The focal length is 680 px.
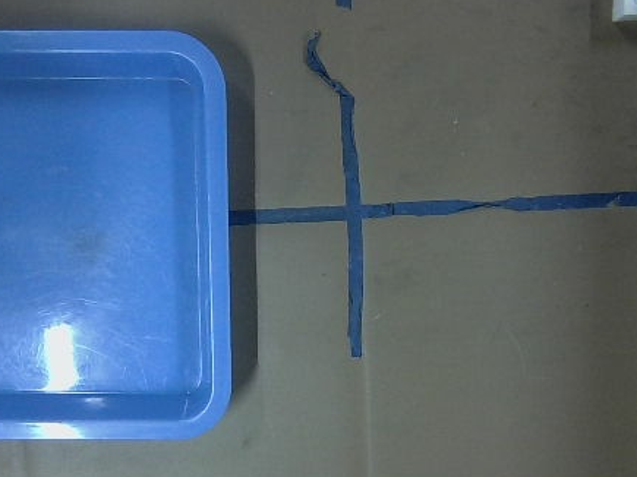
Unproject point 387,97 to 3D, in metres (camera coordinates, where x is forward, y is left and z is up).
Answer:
(0.459, -0.046, 0.095)

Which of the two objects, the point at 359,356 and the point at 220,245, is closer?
the point at 220,245

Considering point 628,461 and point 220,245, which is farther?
point 628,461

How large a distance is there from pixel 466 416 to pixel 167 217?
253mm

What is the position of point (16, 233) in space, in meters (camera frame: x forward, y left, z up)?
(0.471, 0.207, 0.003)

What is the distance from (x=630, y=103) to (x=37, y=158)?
0.403m

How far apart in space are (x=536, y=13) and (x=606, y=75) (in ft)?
0.207

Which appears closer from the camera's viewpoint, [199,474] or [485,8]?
[485,8]

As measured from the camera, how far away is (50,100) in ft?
1.519

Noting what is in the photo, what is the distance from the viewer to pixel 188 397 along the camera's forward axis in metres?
0.474

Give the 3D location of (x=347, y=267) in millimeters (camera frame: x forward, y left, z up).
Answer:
(470, -20, -20)

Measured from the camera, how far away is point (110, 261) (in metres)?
0.472

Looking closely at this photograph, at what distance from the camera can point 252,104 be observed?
1.513 ft

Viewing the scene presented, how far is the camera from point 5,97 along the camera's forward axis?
46.4cm

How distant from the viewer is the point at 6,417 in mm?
459

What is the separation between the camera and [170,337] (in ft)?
1.561

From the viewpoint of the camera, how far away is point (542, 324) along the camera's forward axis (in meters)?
0.470

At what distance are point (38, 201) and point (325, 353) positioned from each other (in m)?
0.223

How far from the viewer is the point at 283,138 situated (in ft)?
1.518

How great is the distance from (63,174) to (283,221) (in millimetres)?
152
